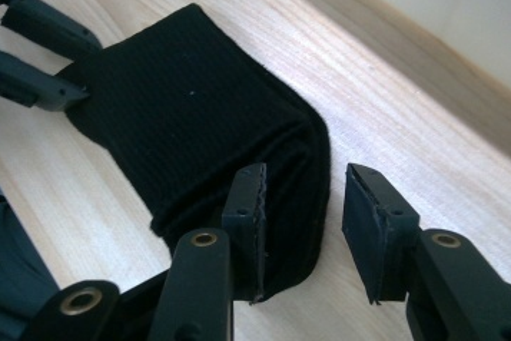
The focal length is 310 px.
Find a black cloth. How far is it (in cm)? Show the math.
Pixel: (191, 115)
Endpoints: (145, 203), (293, 91)
Size in pixels = √((293 − 145)² + (203 − 91)²) = 186 px
True size ≈ 8.8 cm
Depth = focal length × true size / size in pixels = 310 × 8.8 / 186 = 14.7 cm
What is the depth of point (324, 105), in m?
0.151
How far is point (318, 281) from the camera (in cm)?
13.5
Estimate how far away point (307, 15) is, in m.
0.163
